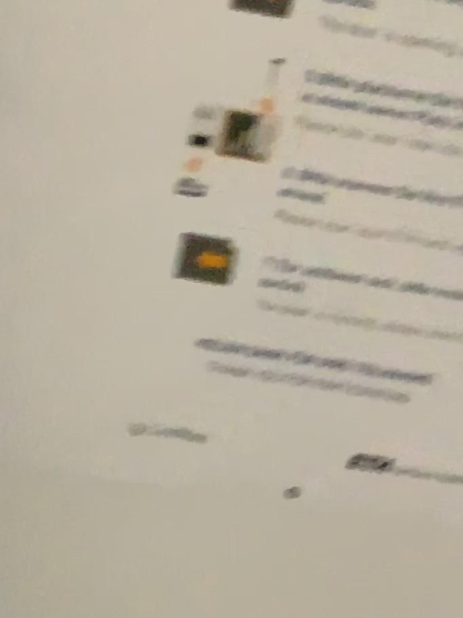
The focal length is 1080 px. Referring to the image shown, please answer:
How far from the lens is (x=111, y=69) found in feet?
3.62

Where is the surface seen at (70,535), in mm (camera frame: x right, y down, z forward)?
(-189, 265, 1250)

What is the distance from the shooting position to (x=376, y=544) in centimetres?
130

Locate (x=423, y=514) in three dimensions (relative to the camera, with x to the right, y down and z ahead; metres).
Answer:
(0.22, 0.24, 1.29)

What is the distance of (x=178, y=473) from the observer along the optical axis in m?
1.24

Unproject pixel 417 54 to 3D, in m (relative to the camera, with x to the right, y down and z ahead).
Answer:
(0.19, -0.26, 1.14)

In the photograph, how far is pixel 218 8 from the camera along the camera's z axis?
1106 mm

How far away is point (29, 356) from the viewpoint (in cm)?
118

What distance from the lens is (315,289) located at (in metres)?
1.19

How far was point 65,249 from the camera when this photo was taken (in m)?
1.15

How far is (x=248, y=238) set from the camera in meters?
1.17

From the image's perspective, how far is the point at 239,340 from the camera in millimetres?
1201
